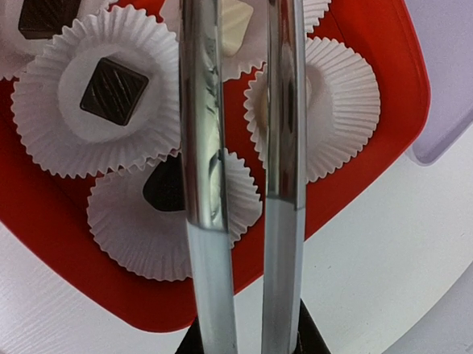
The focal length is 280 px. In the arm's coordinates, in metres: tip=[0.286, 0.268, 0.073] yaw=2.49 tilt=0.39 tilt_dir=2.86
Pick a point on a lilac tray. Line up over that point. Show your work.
Lilac tray: pixel (450, 9)
Spot straight below the gripper: (233, 281)
Gap right in the image ≈ 0.229 m
Gap up in the image ≈ 0.162 m
Image right, in the arm's axes = (cos(yaw), sin(yaw)) = (cos(2.49), sin(2.49)) = (-0.795, 0.606)
Image up, in the arm's axes = (-sin(yaw), cos(yaw)) = (-0.606, -0.795)
Move = gap right × image right + gap up × image up = 0.229 × (-0.795, 0.606) + 0.162 × (-0.606, -0.795) = (-0.280, 0.010) m
Target = tip + move = (0.286, 0.268) + (-0.280, 0.010) = (0.006, 0.278) m
Length of the move = √((-0.280)² + 0.010²) = 0.280 m
Lined up to begin with (within 0.02 m)? 0.280 ≥ 0.02, so no
